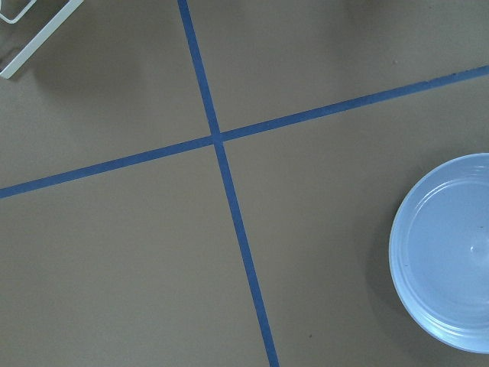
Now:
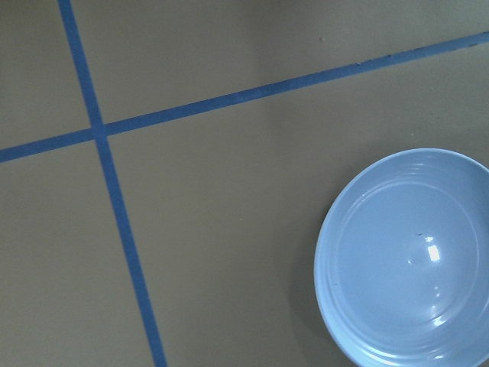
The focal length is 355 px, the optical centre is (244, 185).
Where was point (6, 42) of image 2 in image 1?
[151, 71]
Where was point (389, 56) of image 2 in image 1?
[454, 74]
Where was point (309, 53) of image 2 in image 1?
[384, 73]
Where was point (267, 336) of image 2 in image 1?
[346, 305]
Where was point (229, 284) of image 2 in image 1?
[315, 260]
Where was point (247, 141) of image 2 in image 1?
[332, 145]
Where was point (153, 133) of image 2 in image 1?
[257, 139]
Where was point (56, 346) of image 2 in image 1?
[182, 301]
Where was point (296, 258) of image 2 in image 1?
[371, 242]
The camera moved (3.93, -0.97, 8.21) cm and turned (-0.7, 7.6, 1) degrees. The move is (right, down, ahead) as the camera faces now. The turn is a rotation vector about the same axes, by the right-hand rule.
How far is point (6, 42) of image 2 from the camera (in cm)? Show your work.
Same point in image 1: (151, 71)
Lens distortion: small
Corrected for the turn = (151, 71) rotated by (0.7, -7.6, -1) degrees = (96, 63)
Disparity in x = 96 - 6 = 90 px
Pixels from centre = 96 - 244 = -148 px
Depth = (focal length * move right - pixels from centre * move ahead) / disparity = (355 * 3.93 - (-148) * 8.21) / 90 = (1395.15 - (-1215.08)) / 90 = 2610.23 / 90 = 29.0 cm
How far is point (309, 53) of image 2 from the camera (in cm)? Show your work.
Same point in image 1: (384, 73)
Lens distortion: small
Corrected for the turn = (384, 73) rotated by (0.7, -7.6, -1) degrees = (331, 71)
Disparity in x = 331 - 309 = 22 px
Pixels from centre = 331 - 244 = 87 px
Depth = (focal length * move right - pixels from centre * move ahead) / disparity = (355 * 3.93 - 87 * 8.21) / 22 = (1395.15 - 714.27) / 22 = 680.88 / 22 = 30.9 cm
